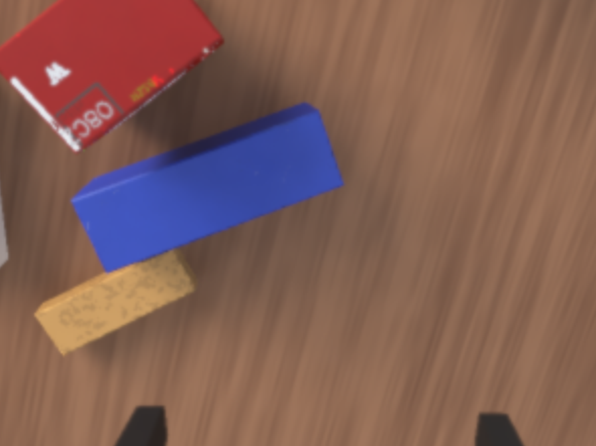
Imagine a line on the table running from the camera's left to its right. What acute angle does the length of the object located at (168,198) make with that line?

Approximately 19 deg

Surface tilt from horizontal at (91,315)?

Approximately 0 deg

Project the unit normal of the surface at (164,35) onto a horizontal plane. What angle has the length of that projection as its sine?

Approximately 0 deg

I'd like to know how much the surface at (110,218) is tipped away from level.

Approximately 0 deg

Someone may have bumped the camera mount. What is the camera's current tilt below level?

Approximately 72 deg

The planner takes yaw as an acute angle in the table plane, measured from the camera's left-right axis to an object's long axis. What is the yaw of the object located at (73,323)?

Approximately 25 deg

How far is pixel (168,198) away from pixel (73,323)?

Approximately 8cm

